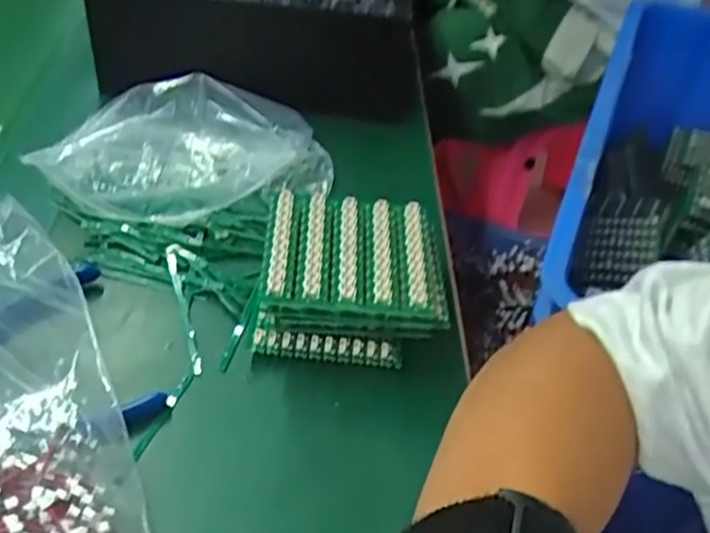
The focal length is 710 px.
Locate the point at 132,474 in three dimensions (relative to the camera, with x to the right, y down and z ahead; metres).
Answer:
(-0.096, 0.089, 0.304)

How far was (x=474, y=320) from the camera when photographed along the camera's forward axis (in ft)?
3.06

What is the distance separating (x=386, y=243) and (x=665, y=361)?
0.15 meters

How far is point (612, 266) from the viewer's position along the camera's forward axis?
715 mm

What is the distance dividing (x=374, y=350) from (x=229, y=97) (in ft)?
0.62

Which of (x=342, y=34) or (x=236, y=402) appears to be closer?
(x=236, y=402)

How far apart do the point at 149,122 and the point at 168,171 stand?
0.107ft

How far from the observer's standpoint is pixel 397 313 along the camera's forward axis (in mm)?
357

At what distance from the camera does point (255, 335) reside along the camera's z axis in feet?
1.23

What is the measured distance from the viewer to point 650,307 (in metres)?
0.30

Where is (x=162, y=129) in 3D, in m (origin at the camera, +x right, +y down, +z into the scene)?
(-0.122, -0.087, 0.451)

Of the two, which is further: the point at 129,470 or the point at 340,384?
the point at 340,384

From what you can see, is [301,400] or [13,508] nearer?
[13,508]

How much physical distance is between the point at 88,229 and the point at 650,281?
1.051 feet

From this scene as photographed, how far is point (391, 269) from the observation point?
1.217 ft

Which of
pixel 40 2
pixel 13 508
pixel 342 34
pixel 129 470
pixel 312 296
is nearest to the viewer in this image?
pixel 13 508

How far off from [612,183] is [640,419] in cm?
63.5

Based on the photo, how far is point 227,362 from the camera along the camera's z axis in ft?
1.24

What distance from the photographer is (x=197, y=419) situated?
14.17 inches

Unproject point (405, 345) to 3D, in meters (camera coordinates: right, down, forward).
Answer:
(0.027, 0.042, 0.377)

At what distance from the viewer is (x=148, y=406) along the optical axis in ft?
1.14

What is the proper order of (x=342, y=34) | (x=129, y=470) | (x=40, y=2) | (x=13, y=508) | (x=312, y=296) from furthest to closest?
(x=40, y=2), (x=342, y=34), (x=312, y=296), (x=129, y=470), (x=13, y=508)

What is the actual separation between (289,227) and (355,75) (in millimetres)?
304
